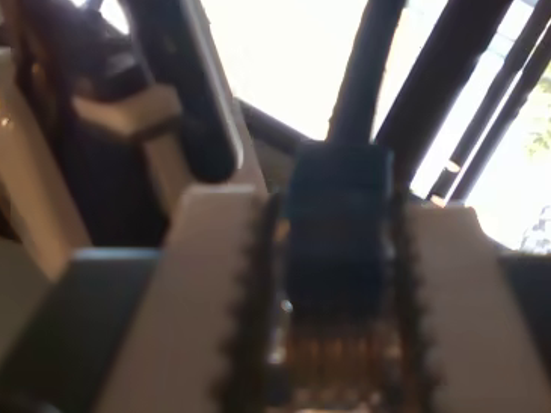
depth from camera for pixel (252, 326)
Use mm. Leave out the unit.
94

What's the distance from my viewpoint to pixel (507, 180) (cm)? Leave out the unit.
349.4

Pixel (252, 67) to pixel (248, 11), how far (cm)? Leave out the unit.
22.0

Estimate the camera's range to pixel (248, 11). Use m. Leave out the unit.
3.686

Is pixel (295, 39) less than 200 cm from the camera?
no

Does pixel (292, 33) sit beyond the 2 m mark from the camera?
yes

